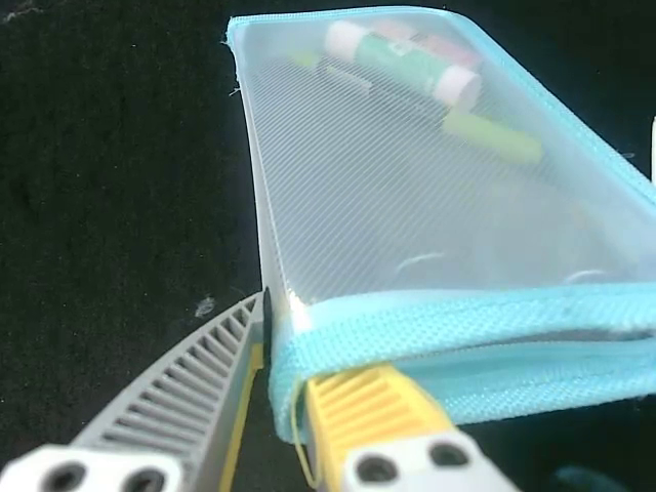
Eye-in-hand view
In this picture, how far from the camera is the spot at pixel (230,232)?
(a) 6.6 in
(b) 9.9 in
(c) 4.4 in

(b)

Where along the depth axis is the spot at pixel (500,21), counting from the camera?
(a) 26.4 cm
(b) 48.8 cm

(a)

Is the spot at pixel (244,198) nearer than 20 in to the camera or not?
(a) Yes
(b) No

(a)

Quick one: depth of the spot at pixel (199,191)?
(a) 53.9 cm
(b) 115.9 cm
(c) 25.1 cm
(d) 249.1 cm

(c)

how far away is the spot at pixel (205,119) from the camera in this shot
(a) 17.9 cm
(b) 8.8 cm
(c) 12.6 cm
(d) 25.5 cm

(d)

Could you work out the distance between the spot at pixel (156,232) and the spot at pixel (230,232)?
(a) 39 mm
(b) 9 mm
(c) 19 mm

(a)

